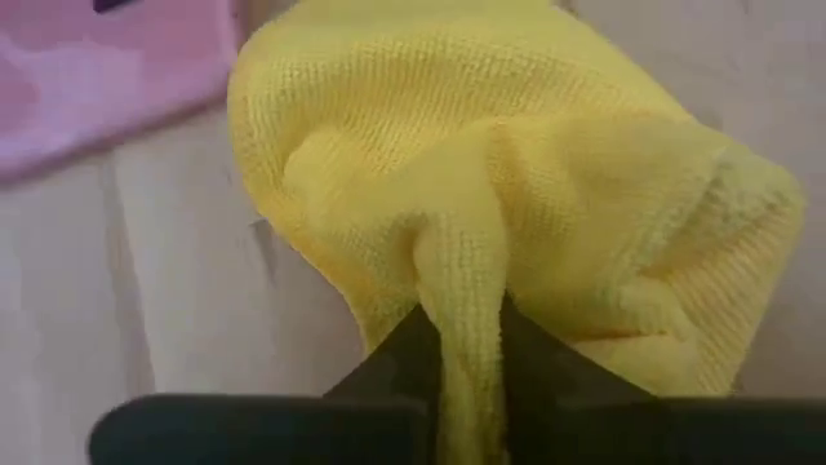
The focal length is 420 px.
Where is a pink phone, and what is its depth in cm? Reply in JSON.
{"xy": [112, 63], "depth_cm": 14.6}
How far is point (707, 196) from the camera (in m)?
0.09
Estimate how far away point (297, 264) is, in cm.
12.0
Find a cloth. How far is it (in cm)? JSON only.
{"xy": [478, 165], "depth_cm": 9.8}
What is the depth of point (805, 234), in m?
0.10
